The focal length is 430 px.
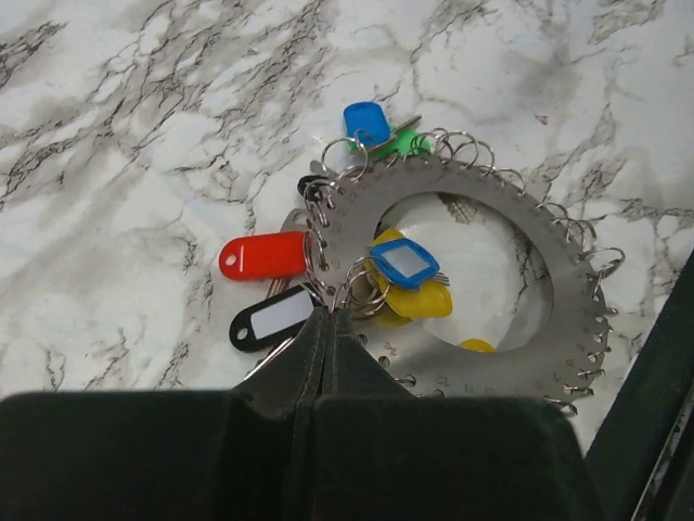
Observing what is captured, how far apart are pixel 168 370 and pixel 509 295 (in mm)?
167

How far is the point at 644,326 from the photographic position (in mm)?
213

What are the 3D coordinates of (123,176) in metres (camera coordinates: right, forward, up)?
(-0.122, 0.226, 0.048)

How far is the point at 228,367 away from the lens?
0.635 ft

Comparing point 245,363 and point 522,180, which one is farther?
point 522,180

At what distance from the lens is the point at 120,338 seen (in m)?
0.20

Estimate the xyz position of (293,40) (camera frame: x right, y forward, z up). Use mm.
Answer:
(-36, 269, 143)

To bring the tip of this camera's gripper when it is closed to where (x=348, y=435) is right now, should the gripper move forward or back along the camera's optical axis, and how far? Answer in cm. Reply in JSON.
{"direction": "back", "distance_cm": 11.7}

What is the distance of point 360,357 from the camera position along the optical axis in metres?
0.10

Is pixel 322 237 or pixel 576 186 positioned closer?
pixel 322 237

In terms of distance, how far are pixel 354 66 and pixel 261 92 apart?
0.197 ft

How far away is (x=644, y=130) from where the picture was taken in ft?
0.85

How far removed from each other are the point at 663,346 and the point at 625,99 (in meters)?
0.16

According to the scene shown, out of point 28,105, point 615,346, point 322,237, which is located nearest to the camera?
point 322,237

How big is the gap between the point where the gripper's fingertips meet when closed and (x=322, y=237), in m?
0.05

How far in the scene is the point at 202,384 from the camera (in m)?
0.19

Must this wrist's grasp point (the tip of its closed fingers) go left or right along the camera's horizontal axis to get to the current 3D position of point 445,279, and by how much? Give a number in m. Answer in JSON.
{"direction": "right", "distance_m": 0.049}

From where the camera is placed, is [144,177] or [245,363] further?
[144,177]

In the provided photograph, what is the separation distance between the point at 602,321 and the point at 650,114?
158 millimetres

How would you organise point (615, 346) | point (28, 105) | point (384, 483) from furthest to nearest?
point (28, 105)
point (615, 346)
point (384, 483)

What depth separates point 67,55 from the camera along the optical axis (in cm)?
25.3

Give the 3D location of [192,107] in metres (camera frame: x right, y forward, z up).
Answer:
(-0.091, 0.245, 0.091)

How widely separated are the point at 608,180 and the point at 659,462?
0.15 m

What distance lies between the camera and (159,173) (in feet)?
0.75

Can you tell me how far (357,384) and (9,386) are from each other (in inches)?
7.27

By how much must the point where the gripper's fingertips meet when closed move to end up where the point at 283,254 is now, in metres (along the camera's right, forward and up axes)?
(-0.025, 0.052, 0.024)

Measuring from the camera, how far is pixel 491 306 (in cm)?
21.2
